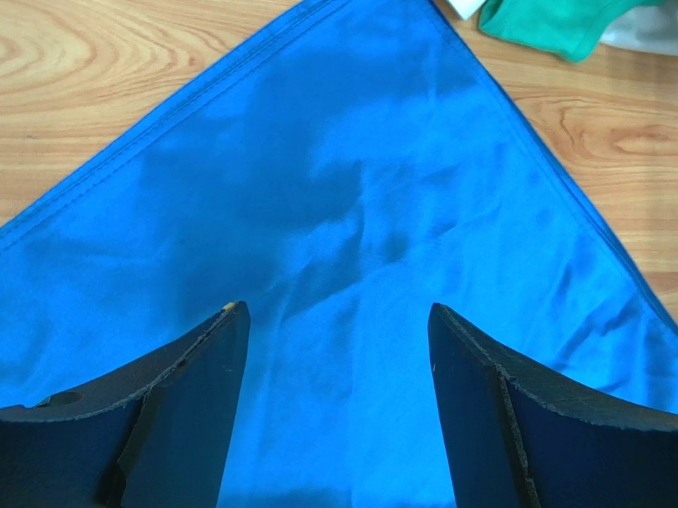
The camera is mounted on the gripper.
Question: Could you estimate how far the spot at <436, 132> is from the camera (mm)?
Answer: about 261 millimetres

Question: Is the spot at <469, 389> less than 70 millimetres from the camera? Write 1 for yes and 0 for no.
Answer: 0

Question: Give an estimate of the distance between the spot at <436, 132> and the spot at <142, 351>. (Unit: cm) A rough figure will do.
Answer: about 19 centimetres

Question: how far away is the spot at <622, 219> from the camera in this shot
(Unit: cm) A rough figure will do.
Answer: about 30 centimetres

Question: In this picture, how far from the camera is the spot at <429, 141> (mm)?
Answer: about 259 millimetres

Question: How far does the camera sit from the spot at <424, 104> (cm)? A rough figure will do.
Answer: about 26 centimetres

